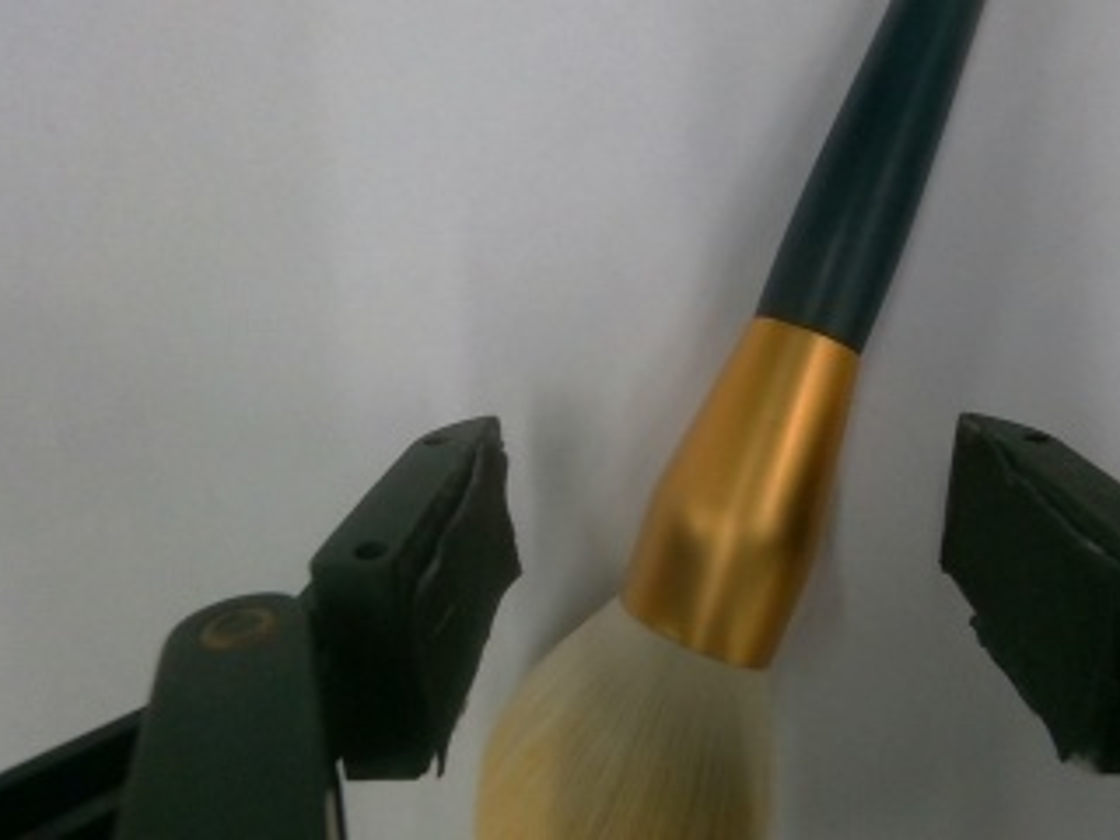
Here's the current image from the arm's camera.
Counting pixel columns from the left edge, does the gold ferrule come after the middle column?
yes
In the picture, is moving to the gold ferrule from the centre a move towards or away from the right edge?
towards
